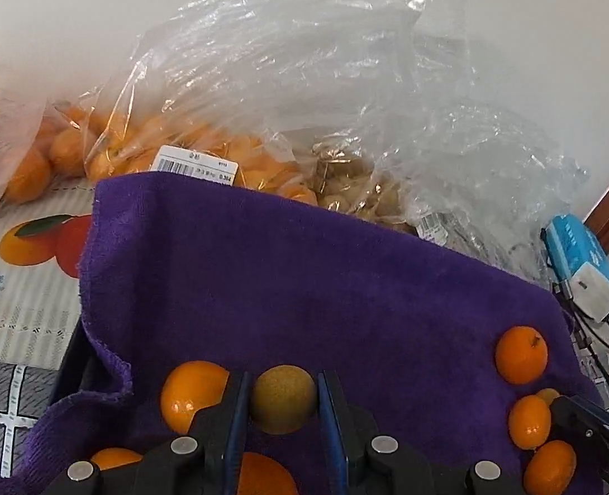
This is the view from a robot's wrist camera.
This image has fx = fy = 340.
Judge whether the dark box at (x=70, y=369) lies more than 6cm away from the camera. (yes/no)
=> Yes.
What depth does the camera see the yellow-green fruit at (x=284, y=402) at? Roughly is fine.
=> Maybe 10cm.
What's the camera's distance to the spot at pixel (x=467, y=117)? Roughly is fine.
=> Looks like 26cm.
Tell me how far into the scene the spot at pixel (x=456, y=189) sits, measured from the camera. Roughly is fine.
=> 27cm.
